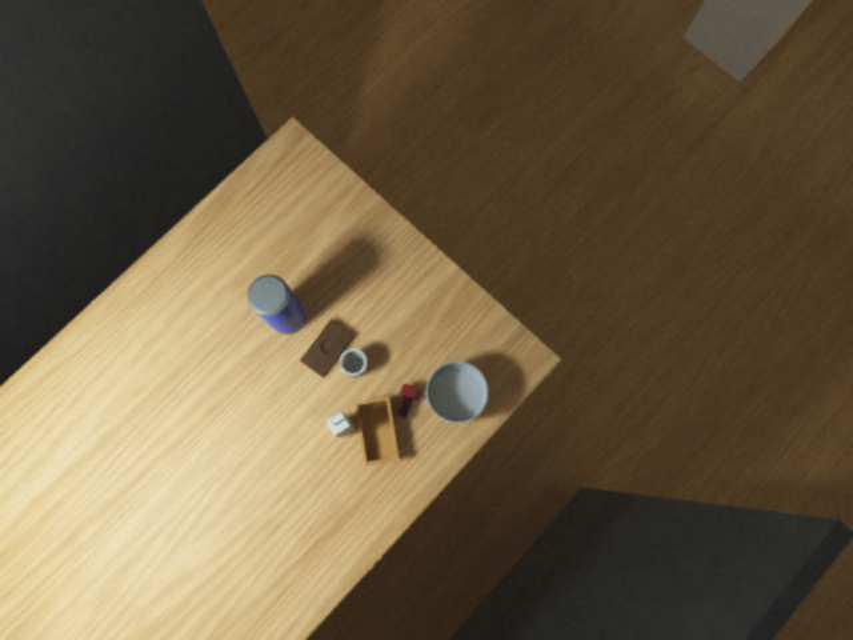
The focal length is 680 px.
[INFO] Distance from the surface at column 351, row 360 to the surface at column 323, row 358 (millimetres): 39
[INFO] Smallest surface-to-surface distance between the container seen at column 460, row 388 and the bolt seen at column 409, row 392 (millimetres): 8
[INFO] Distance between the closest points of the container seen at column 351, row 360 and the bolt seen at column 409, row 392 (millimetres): 55
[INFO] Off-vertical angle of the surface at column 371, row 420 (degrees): 90
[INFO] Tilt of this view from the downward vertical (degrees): 12
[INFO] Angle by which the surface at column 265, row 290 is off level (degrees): 0
